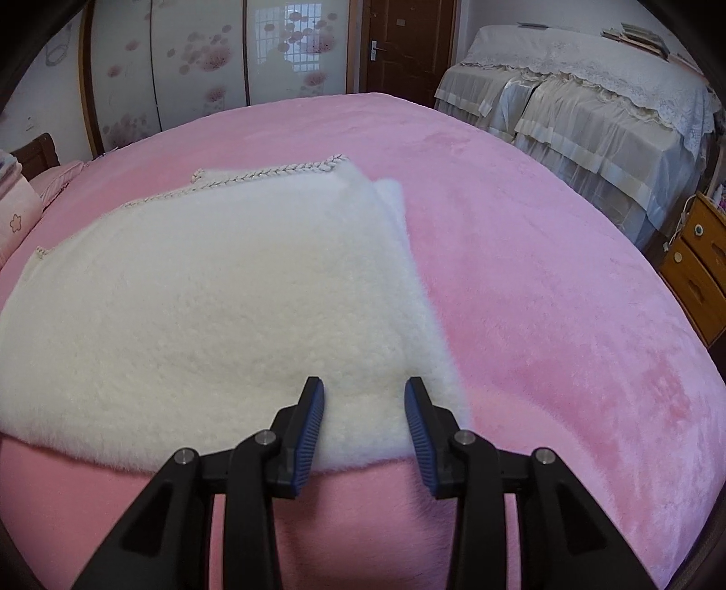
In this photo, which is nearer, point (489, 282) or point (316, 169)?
point (489, 282)

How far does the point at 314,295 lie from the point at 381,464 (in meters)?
0.097

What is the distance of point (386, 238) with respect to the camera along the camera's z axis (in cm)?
18.5

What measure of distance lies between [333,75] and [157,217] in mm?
1947

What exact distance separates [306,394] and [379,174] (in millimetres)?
275

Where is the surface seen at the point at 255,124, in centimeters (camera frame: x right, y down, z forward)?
(-29.3, -50.9, 58.9)

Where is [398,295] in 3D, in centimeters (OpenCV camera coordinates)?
(1.9, -0.9, 15.6)

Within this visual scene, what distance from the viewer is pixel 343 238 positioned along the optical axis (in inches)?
7.44

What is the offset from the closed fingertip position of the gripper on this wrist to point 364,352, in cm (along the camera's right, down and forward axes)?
(-0.1, -1.6, 0.7)

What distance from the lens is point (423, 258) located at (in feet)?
0.640

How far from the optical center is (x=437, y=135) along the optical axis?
0.448 meters

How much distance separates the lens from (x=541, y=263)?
197mm

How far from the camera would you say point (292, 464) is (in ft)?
0.224

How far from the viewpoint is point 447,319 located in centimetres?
16.2

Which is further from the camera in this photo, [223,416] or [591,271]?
[591,271]

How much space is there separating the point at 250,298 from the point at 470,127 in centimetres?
69.8

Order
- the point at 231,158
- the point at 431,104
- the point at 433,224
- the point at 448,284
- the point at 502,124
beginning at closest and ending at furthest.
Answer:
the point at 448,284, the point at 433,224, the point at 231,158, the point at 502,124, the point at 431,104

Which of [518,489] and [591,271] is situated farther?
[591,271]

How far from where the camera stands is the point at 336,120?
54.2 cm

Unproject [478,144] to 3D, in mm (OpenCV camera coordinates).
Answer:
(223, -324, 434)

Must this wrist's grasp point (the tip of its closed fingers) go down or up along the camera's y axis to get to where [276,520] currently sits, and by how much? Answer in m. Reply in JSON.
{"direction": "down", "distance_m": 0.049}

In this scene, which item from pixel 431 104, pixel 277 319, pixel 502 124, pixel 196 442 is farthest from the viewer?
pixel 431 104

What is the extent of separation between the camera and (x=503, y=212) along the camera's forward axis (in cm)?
24.8

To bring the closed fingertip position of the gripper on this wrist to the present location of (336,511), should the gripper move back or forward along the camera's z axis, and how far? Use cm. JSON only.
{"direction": "back", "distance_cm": 3.8}

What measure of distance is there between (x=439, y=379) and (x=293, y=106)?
3.659 feet

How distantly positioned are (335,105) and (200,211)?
0.853 m

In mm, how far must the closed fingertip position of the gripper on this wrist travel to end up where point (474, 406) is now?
57
